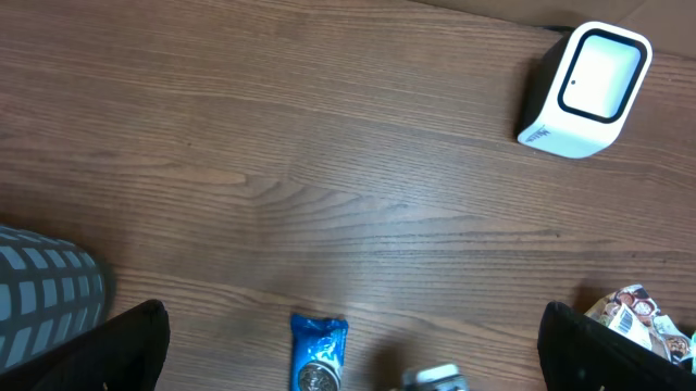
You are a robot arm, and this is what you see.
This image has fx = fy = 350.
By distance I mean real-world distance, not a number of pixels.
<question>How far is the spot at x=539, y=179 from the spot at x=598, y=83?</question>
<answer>About 119 millimetres</answer>
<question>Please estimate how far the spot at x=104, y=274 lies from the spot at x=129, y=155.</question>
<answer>About 132 millimetres</answer>
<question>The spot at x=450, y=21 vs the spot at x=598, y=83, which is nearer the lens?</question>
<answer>The spot at x=598, y=83</answer>
